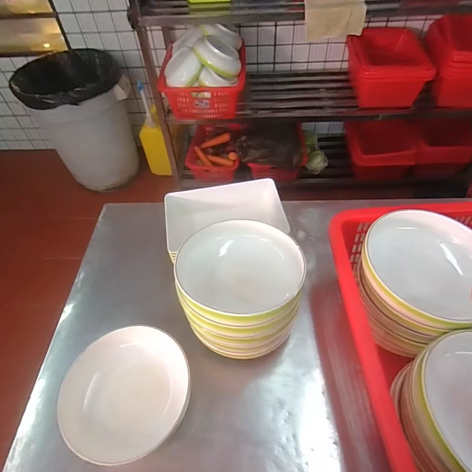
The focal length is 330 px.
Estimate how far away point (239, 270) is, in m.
0.592
